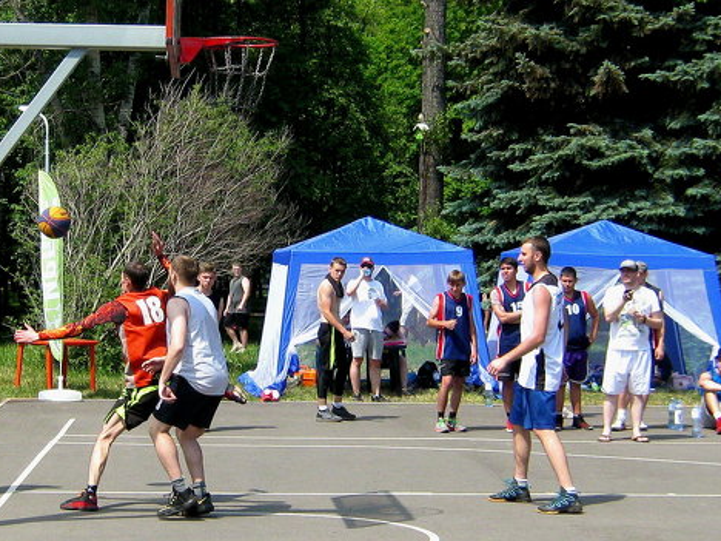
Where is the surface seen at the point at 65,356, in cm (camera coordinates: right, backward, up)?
(-430, -2131, -127)

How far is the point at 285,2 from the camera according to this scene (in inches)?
1701

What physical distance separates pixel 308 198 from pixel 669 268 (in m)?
18.9

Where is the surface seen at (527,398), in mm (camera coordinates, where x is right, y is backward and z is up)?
(1278, -11656, -978)

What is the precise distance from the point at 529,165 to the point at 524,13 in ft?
11.2

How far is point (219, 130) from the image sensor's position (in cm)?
2907

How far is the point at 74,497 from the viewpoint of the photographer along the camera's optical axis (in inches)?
460

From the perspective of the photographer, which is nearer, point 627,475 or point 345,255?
point 627,475

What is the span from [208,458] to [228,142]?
15043mm

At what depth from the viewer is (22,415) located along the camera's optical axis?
1837 centimetres

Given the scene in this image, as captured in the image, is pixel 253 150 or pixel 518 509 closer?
pixel 518 509

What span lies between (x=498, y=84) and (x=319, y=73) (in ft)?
48.0

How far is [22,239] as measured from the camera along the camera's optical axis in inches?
1095

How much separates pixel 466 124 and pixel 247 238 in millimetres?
5189

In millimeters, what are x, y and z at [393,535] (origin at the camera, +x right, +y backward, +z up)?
(220, -10581, -1854)

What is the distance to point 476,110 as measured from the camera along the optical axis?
3054cm

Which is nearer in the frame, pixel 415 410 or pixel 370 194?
pixel 415 410

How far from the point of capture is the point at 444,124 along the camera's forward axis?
33.5m

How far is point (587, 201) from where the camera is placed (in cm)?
2901

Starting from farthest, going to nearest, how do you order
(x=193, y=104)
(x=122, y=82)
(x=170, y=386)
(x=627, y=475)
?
1. (x=122, y=82)
2. (x=193, y=104)
3. (x=627, y=475)
4. (x=170, y=386)

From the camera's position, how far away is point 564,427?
18996mm

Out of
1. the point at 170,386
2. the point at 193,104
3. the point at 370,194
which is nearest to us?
the point at 170,386

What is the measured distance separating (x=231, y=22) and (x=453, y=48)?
42.8 feet
